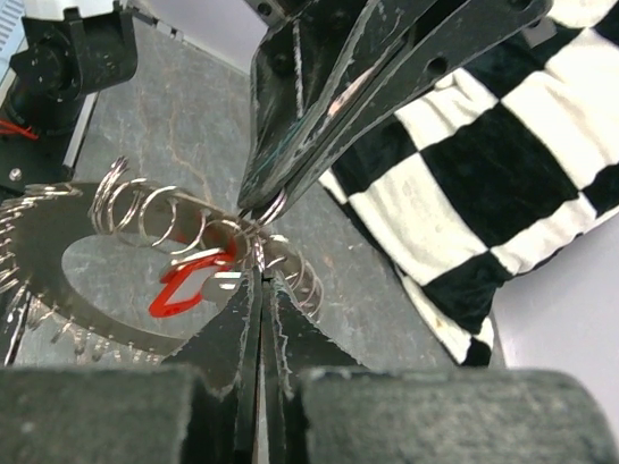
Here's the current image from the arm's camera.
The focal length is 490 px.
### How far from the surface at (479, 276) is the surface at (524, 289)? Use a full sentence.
The surface at (524, 289) and the surface at (479, 276) are 8.6 inches apart.

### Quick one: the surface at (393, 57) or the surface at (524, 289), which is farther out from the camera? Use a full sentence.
Between the surface at (524, 289) and the surface at (393, 57), the object deeper in the scene is the surface at (524, 289).

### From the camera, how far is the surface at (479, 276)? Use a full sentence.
The distance from the camera to the surface at (479, 276) is 27.5 inches.

